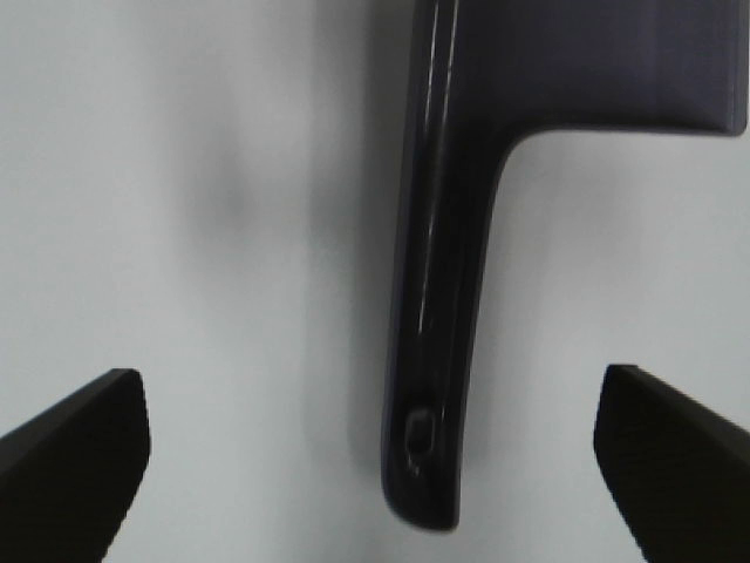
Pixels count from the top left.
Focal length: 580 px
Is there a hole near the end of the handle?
Yes, there is a hole near the end of the handle.

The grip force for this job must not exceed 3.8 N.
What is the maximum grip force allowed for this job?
The maximum grip force allowed is 3.8 N.

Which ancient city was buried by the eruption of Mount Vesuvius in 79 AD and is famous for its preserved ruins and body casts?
Pompeii

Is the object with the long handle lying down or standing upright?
It is lying down on the surface.

Is the gripper's aim off the spot at (440,353) by no more than 2 cm? Write 1 for yes and 0 for no.
0

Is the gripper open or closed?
The gripper is open.

